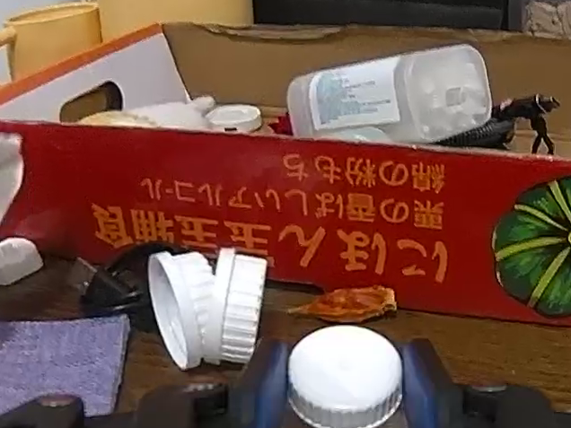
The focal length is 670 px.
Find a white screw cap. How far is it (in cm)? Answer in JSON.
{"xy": [344, 381], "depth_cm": 13.6}
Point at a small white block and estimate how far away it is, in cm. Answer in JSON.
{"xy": [12, 260], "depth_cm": 27.8}
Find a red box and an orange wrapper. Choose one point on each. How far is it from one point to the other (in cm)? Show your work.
Red box: pixel (344, 215), depth ~ 24.5 cm
Orange wrapper: pixel (353, 302), depth ~ 24.7 cm
Offset across the image ~ 3.3 cm
Depth offset = 24.7 - 24.5 = 0.2 cm
Distance = sqrt(offset across the image**2 + depth offset**2) = sqrt(3.3**2 + 0.2**2) = 3.3 cm
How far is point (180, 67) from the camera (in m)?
0.48
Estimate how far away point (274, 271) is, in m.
0.27
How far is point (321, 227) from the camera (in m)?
0.25
